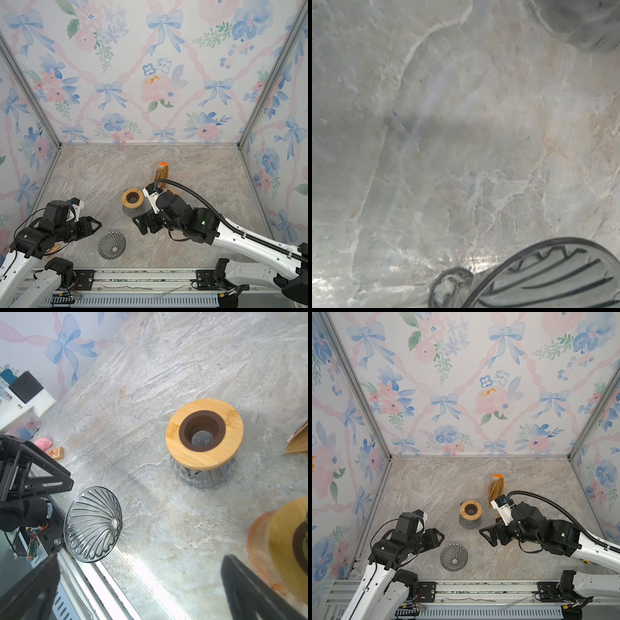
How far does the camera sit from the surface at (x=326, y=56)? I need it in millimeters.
approximately 182 millimeters

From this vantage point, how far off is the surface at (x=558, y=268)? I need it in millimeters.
approximately 161 millimeters

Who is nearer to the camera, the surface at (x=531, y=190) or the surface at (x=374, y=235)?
the surface at (x=374, y=235)

